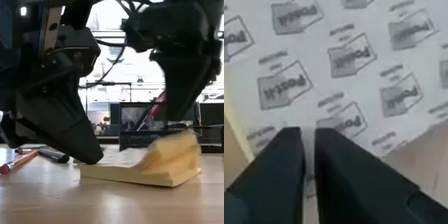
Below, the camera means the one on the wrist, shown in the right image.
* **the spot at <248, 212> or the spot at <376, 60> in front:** spot at <248, 212>
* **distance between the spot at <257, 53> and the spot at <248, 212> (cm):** 4.5
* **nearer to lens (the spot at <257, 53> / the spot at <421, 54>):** spot at <257, 53>
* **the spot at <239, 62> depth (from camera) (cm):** 10.2
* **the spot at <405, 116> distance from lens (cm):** 12.4
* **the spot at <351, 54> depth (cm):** 11.7
